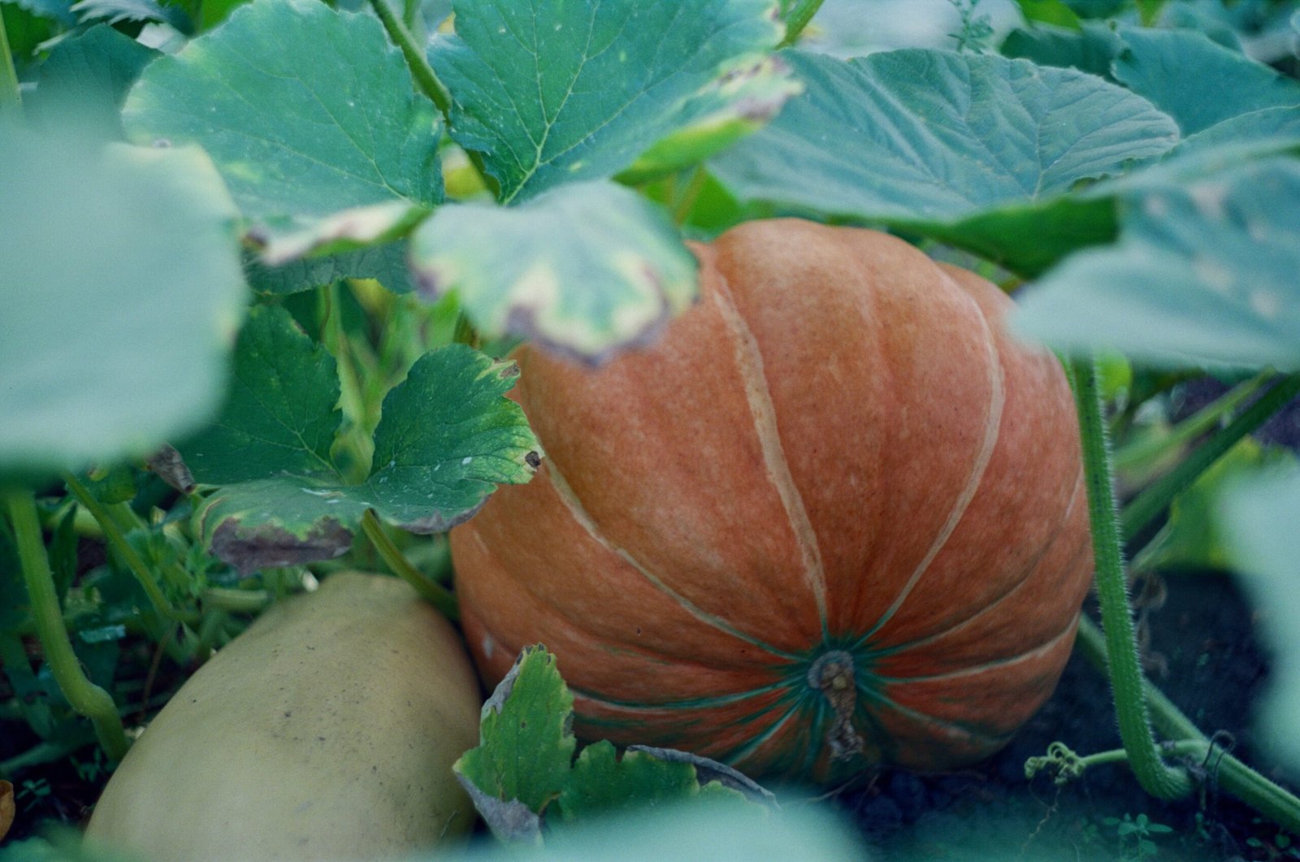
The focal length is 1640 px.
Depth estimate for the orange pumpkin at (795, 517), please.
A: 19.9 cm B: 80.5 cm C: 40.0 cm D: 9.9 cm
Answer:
B
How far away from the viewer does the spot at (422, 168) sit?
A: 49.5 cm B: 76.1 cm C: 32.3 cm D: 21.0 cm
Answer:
B
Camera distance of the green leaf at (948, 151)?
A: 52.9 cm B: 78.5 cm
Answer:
B
